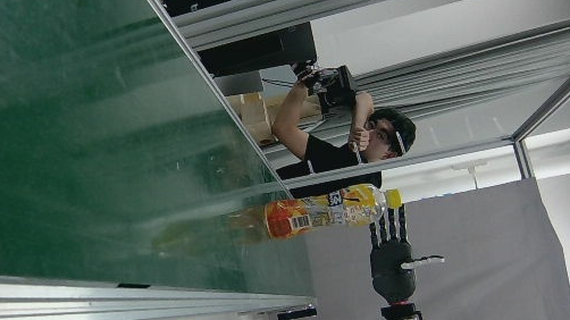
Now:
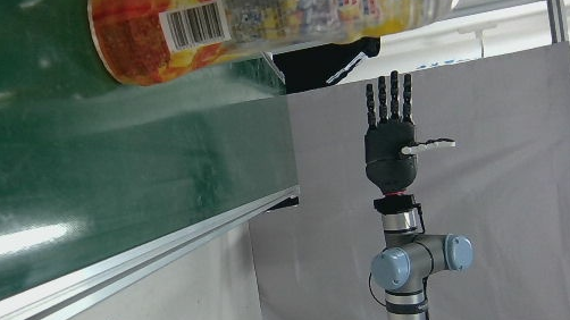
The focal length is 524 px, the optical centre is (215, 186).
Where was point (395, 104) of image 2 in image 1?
[393, 228]
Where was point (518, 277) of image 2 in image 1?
out of view
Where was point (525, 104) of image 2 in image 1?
[505, 229]
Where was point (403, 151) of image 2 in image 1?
[402, 266]
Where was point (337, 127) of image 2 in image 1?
[347, 249]
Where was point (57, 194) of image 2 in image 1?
[210, 251]
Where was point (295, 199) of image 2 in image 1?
[314, 309]
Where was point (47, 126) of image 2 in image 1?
[206, 220]
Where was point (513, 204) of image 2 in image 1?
[507, 317]
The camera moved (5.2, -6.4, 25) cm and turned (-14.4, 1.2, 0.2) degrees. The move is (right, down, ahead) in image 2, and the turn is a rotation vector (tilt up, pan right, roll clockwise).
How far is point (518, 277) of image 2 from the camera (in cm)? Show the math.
Same point in image 1: out of view, so can't triangulate
Depth by eye ≈ 141.8 cm
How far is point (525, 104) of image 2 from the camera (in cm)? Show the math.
Same point in image 1: (505, 229)
Lens distortion: small
Corrected for the turn = (505, 229) rotated by (14.4, -1.2, -0.2) degrees = (494, 96)
Disparity in x = 494 − 525 = -31 px
Pixels from centre = 494 − 215 = 279 px
Depth = (focal length × move right − pixels from centre × move ahead) ÷ disparity = (524 × 5.2 − 279 × 25) ÷ (-31) = (2724.8 − 6975) ÷ (-31) = -4250.2 ÷ (-31) = 137.1 cm
